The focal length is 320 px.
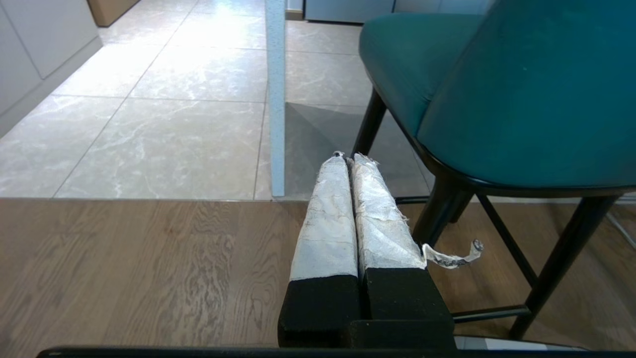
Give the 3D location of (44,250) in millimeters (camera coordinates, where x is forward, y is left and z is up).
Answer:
(833, 722, -177)

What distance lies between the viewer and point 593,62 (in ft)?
0.79

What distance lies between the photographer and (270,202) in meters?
1.03

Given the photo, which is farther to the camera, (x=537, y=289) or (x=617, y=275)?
(x=617, y=275)

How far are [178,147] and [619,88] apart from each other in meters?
1.19

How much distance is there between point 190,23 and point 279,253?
1.80 m

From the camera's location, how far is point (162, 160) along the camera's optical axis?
1114mm

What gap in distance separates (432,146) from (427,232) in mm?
161

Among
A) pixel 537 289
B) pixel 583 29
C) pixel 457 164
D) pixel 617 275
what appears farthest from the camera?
pixel 617 275

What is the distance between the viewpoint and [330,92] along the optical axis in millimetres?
1567

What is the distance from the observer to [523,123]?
295mm

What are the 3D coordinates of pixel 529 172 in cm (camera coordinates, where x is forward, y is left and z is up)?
(33.9, -22.1, 1.1)

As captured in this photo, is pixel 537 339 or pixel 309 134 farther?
pixel 309 134

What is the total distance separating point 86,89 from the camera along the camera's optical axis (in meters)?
1.38

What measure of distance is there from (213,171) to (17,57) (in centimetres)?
85.8

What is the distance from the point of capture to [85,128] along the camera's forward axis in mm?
1194

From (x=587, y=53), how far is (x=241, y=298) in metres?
0.78

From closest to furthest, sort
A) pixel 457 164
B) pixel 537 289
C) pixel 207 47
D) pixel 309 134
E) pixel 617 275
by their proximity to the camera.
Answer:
pixel 457 164 → pixel 537 289 → pixel 617 275 → pixel 309 134 → pixel 207 47

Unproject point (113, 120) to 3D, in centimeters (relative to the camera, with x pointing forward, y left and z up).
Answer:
(124.6, 81.0, 24.5)

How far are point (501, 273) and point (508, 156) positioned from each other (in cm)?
72.8

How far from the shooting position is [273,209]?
1.01 meters

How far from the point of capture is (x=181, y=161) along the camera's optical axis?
111.7 centimetres

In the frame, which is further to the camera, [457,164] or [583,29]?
[457,164]
